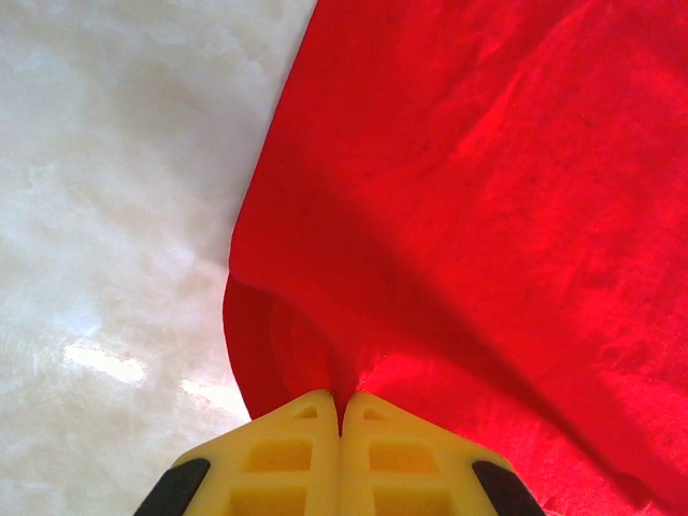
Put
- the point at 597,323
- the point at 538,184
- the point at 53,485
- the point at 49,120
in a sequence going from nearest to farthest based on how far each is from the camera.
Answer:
1. the point at 49,120
2. the point at 53,485
3. the point at 538,184
4. the point at 597,323

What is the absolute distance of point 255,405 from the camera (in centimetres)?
18.0

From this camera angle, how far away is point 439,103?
0.592 ft

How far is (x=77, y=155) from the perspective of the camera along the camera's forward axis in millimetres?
149

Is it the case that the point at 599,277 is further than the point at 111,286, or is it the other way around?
the point at 599,277

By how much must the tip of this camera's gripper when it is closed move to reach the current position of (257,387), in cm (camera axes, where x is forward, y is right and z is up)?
(8.5, -3.4, -1.9)

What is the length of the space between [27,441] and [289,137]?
156mm

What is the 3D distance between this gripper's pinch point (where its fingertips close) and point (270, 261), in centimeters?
9.3

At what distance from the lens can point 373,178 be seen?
0.178 meters

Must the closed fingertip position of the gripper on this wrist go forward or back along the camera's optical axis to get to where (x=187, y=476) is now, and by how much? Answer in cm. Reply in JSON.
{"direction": "back", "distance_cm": 3.4}

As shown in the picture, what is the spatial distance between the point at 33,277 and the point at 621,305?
0.908 feet

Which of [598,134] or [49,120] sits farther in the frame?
[598,134]

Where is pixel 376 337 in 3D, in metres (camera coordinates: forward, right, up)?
(0.194, 0.018, -0.035)

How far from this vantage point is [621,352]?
0.762 feet

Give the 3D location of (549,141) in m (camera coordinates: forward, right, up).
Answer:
(0.202, 0.102, 0.058)

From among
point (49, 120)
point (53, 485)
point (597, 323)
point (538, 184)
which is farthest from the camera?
point (597, 323)

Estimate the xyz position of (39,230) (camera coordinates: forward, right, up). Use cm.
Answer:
(15.0, -10.7, 1.1)

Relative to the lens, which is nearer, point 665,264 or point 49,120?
point 49,120

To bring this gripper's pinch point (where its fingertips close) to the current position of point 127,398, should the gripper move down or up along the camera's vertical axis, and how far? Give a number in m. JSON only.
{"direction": "down", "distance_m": 0.021}

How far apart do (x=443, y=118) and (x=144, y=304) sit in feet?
0.477

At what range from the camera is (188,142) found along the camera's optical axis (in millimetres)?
158

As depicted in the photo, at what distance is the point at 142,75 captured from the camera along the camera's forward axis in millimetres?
149

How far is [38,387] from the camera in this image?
0.523 ft

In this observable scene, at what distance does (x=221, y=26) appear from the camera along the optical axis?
15.3 centimetres

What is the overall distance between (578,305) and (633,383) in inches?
2.47

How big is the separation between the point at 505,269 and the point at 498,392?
6.5cm

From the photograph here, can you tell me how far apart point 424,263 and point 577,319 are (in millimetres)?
97
